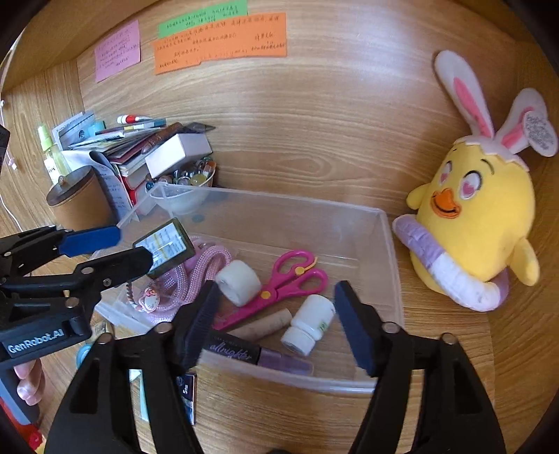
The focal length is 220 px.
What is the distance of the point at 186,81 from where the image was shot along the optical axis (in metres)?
0.239

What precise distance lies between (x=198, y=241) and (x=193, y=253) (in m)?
0.050

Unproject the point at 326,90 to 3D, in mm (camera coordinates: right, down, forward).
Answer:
(61, -170, 214)

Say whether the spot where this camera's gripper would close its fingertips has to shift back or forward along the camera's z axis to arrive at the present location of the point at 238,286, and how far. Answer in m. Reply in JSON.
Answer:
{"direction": "forward", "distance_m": 0.055}

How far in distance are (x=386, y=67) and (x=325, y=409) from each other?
34.8 cm

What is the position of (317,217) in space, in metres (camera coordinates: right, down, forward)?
(0.042, -0.015, 0.212)

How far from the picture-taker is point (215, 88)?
0.794 ft

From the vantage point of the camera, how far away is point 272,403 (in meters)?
0.135

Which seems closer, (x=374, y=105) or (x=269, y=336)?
(x=269, y=336)

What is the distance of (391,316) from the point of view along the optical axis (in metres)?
0.123

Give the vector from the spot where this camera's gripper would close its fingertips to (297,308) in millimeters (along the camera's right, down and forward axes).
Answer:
(20, 36, 65)

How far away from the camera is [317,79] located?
0.207m

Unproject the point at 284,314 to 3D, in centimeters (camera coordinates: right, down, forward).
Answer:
(0.8, 7.2, 17.8)

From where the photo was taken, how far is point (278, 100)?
0.238 metres

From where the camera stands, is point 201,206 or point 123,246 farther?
point 201,206

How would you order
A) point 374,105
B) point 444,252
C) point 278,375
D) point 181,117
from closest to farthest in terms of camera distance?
point 278,375 < point 444,252 < point 374,105 < point 181,117

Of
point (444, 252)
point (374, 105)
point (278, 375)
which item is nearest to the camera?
point (278, 375)

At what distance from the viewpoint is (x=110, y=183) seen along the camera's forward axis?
0.838 ft

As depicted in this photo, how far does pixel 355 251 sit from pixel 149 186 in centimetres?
29.0

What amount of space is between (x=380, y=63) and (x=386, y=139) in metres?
0.100

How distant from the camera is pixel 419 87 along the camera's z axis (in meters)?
0.170

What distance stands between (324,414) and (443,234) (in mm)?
187

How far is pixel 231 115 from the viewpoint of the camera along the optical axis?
265 mm

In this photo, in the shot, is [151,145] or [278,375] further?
[151,145]

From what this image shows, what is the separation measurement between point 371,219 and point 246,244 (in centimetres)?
14.7

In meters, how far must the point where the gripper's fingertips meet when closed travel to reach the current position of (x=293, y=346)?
0.059

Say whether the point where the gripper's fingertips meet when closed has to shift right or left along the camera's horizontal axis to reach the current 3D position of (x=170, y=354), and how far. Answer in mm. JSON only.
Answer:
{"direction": "left", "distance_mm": 38}
